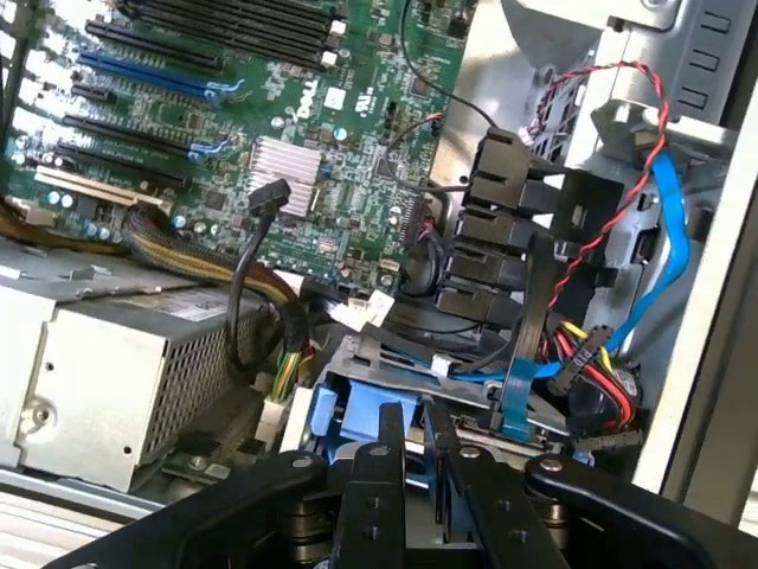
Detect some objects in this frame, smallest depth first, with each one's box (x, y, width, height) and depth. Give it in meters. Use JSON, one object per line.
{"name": "black cable connector", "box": [547, 326, 67, 69], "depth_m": 0.146}
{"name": "blue plastic latch", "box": [502, 358, 38, 84], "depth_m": 0.148}
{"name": "silver power supply", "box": [0, 239, 231, 252], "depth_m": 0.175}
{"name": "blue flat cable", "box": [606, 152, 84, 199], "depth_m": 0.182}
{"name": "blue plastic latch", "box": [310, 385, 28, 51], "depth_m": 0.182}
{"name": "blue plastic latch", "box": [340, 381, 77, 59], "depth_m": 0.187}
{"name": "black cable connector", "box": [249, 179, 42, 38], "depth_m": 0.260}
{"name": "silver heat sink", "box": [248, 136, 74, 82], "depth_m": 0.308}
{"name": "green motherboard", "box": [4, 0, 471, 292], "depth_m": 0.317}

